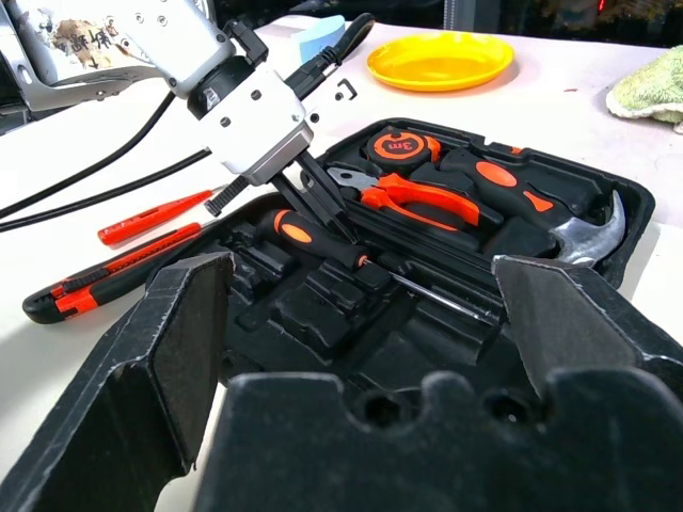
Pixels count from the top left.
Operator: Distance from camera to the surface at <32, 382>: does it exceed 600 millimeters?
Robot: No.
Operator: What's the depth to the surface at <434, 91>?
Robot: 515 millimeters.
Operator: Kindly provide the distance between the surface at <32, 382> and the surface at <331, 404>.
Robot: 300 millimeters.
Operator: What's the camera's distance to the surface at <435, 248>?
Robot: 268 millimeters.
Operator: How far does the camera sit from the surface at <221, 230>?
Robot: 303 millimeters.
